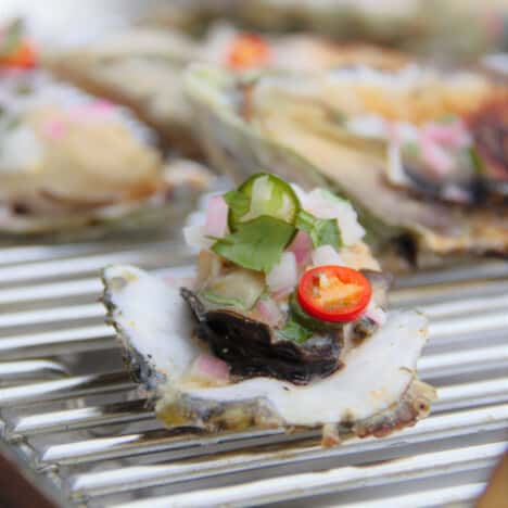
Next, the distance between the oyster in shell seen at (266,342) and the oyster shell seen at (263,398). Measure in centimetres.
They're about 1.3 cm apart.
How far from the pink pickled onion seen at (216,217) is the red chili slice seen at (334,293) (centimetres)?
I'd say 3.0 cm.
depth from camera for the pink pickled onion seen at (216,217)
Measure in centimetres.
Close to 26.1 cm.
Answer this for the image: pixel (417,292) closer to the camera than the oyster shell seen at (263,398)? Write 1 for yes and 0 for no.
0
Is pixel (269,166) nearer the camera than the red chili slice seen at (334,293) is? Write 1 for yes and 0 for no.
0
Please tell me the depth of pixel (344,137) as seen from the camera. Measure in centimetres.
Close to 33.6 cm.
